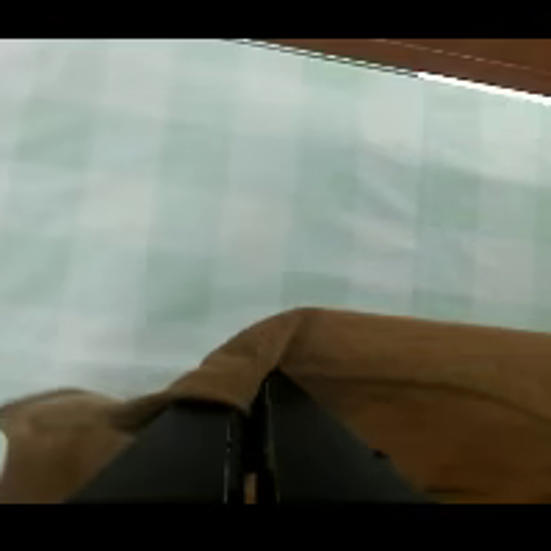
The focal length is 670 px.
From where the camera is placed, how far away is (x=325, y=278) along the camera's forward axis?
0.374 meters

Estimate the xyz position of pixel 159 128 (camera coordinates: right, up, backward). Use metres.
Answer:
(-0.064, 0.081, -0.365)

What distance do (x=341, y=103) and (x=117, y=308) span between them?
175mm

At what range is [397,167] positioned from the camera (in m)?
0.390

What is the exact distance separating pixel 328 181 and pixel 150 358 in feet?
0.459

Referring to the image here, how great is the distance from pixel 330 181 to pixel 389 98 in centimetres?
6.5

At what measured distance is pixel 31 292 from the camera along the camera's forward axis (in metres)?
0.336

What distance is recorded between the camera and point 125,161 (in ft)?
1.174

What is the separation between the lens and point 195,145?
14.47 inches

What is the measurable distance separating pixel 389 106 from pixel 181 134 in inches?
4.90

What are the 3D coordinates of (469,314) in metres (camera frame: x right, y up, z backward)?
(0.112, -0.023, -0.389)

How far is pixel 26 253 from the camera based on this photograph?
0.338 m

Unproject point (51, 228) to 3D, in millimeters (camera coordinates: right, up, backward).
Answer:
(-117, 25, -343)

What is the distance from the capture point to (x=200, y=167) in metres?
0.366

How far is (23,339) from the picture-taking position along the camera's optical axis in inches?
13.03

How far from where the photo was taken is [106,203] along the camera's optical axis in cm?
35.2

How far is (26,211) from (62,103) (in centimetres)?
6.3

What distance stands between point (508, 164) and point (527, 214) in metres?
0.032
